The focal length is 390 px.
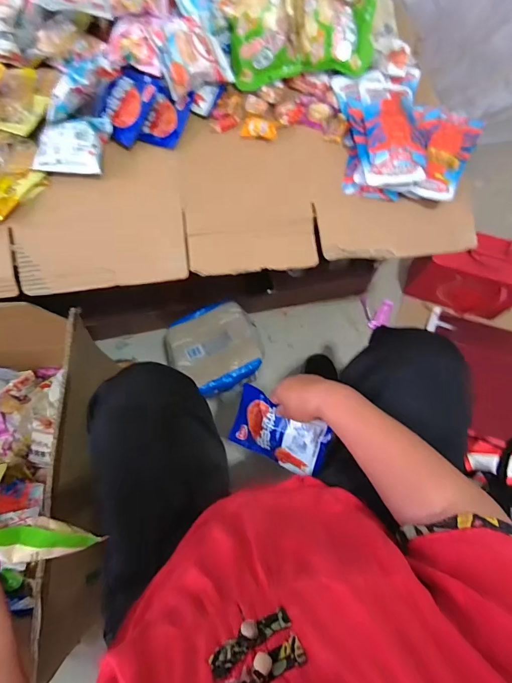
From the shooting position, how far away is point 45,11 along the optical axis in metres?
0.649

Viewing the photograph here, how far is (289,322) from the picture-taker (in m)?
1.095

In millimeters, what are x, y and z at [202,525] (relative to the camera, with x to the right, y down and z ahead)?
(-68, 235, 496)

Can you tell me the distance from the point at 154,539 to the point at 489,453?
2.398 ft

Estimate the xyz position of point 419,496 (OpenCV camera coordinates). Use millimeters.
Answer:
(177, 168, 421)

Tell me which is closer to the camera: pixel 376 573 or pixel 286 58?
pixel 376 573

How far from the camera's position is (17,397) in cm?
89.8

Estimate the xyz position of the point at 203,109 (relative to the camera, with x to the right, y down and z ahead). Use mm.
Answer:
(-96, -422, 705)

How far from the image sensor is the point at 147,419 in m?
0.551

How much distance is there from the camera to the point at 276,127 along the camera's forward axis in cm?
70.8

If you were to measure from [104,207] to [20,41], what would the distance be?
341 mm

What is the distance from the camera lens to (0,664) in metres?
0.370

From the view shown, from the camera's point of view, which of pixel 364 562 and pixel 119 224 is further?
pixel 119 224

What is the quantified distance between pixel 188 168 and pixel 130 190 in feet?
0.350

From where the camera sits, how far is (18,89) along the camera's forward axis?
0.645m

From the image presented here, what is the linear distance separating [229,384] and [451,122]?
67.2 cm

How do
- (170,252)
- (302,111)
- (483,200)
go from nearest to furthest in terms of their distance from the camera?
(170,252), (302,111), (483,200)

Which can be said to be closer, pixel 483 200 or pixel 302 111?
pixel 302 111

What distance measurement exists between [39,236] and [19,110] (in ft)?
0.680

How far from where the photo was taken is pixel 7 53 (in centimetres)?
68.0

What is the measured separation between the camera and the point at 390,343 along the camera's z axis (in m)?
0.631

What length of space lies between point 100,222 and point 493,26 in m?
1.043

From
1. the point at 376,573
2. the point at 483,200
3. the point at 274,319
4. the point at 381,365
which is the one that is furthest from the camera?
the point at 483,200
